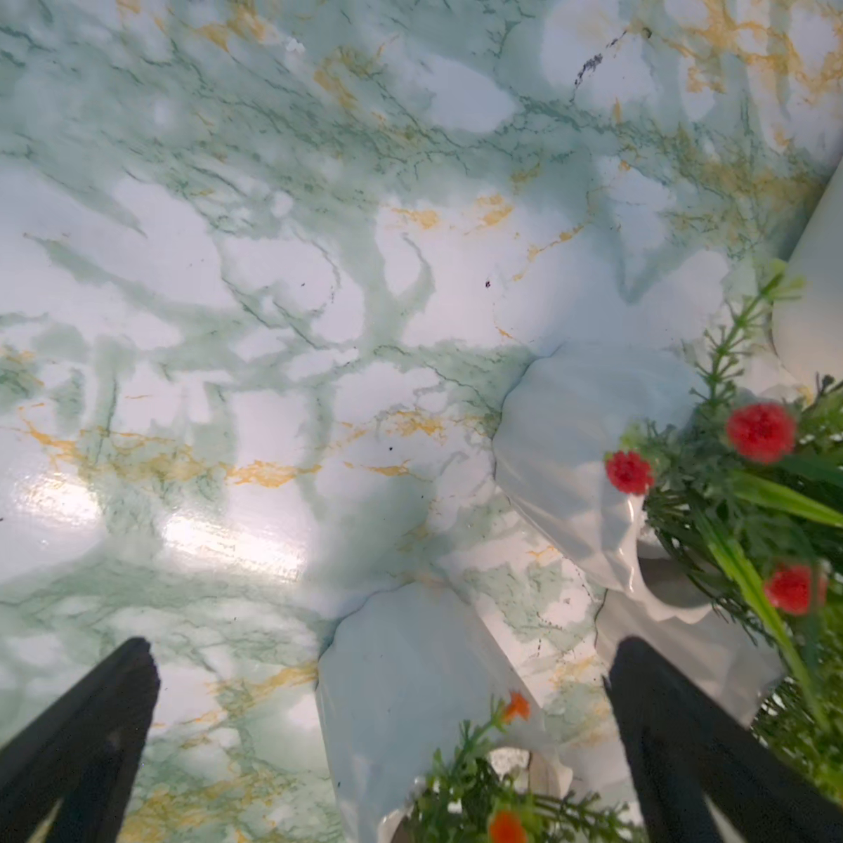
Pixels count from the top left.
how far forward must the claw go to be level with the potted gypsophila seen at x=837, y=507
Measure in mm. Approximately 28mm
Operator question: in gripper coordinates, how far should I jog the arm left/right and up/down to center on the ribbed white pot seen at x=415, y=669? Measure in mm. 17mm right, 85mm down
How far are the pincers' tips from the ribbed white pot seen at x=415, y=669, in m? Approximately 0.104m
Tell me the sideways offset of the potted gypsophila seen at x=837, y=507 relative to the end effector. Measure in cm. 11.2cm right
